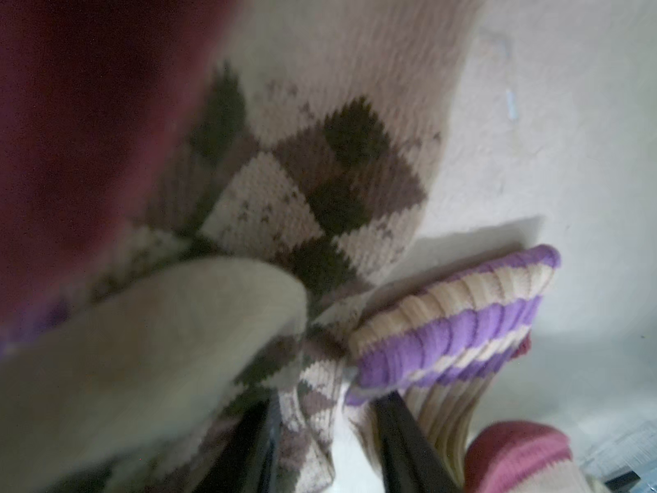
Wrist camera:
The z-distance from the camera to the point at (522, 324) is 8 cm.
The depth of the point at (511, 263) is 8 cm.
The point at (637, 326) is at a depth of 12 cm.
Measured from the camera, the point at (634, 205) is 8 cm away.
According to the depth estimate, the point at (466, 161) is 6 cm from the camera.
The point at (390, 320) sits 7 cm from the camera.
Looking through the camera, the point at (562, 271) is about 9 cm away.
